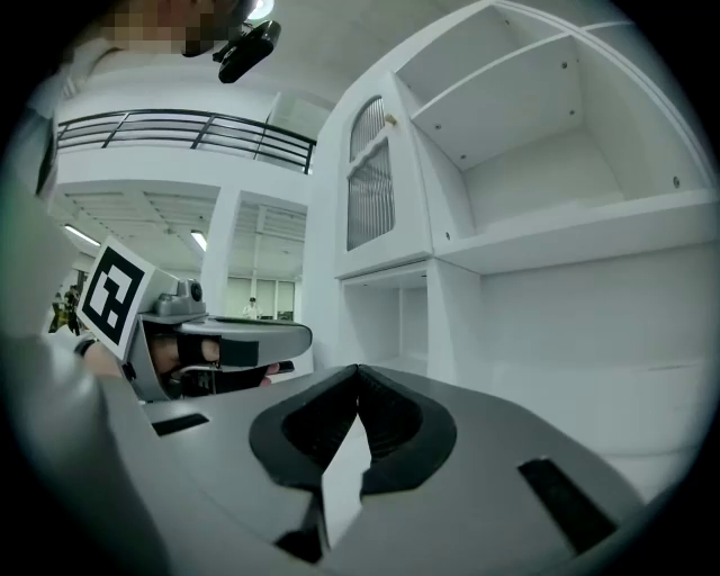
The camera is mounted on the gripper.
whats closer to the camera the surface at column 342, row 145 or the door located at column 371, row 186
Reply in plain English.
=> Of the surface at column 342, row 145 and the door located at column 371, row 186, the lower depth value goes to the door located at column 371, row 186.
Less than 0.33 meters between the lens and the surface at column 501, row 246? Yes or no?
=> yes
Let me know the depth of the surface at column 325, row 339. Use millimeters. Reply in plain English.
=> Relative to the camera, the surface at column 325, row 339 sits at a depth of 1091 millimeters.
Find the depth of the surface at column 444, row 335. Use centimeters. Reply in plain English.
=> The surface at column 444, row 335 is at a depth of 23.3 centimeters.
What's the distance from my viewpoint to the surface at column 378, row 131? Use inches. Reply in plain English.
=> The camera is separated from the surface at column 378, row 131 by 14.0 inches.
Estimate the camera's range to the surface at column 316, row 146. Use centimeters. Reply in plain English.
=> The surface at column 316, row 146 is at a depth of 188.8 centimeters.
